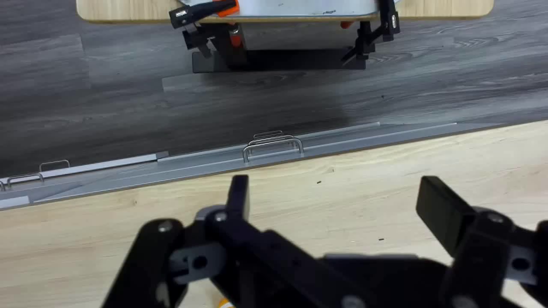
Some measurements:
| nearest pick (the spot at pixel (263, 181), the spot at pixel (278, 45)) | The spot at pixel (263, 181). |
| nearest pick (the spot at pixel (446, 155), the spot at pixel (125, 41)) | The spot at pixel (446, 155). |
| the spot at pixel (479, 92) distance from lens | 1.39 metres. |
